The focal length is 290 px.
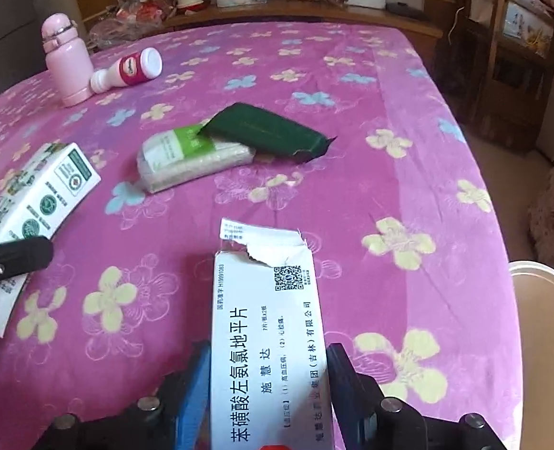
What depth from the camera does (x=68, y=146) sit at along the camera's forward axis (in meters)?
0.135

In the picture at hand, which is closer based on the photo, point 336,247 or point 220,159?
point 336,247

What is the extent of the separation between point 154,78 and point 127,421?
0.438 m

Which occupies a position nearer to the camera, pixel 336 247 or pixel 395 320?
pixel 395 320

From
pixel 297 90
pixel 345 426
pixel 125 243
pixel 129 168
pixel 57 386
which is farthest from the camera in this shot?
pixel 297 90

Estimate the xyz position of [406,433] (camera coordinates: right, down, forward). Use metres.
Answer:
(0.035, 0.052, 0.056)

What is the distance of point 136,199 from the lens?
196 mm

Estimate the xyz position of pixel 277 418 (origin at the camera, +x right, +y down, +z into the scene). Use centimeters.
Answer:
(0.1, 6.7, 8.6)

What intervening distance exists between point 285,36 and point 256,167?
0.424 m

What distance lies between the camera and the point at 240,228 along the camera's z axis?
0.448 ft

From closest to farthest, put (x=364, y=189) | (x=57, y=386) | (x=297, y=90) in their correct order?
(x=57, y=386) → (x=364, y=189) → (x=297, y=90)

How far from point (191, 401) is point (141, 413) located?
18 mm

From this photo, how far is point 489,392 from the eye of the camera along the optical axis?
0.331 ft

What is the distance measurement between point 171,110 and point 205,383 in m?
0.280

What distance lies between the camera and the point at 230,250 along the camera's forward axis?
5.31 inches

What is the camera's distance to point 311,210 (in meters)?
0.178

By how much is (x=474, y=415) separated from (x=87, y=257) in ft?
0.710

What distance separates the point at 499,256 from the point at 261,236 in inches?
6.21

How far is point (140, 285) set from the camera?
0.488 ft

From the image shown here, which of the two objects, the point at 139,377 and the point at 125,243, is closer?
the point at 139,377

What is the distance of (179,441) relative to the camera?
0.059 m

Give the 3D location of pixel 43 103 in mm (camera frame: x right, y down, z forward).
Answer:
(-488, -290, 442)

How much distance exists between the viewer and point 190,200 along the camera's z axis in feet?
0.620
